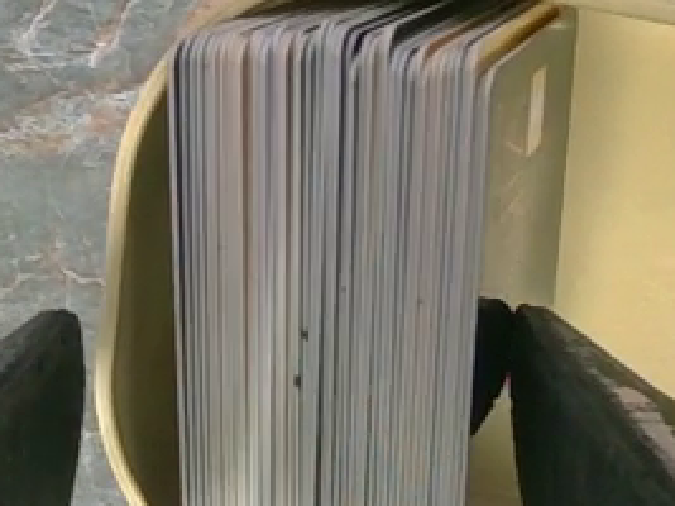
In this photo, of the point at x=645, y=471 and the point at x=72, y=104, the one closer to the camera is the point at x=645, y=471.
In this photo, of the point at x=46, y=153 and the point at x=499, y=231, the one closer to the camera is the point at x=499, y=231.
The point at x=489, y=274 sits 133 millimeters from the camera.
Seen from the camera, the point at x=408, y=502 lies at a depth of 138 millimeters.
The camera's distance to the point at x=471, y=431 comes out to 137 millimeters.
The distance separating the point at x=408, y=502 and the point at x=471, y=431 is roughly 12 millimeters.
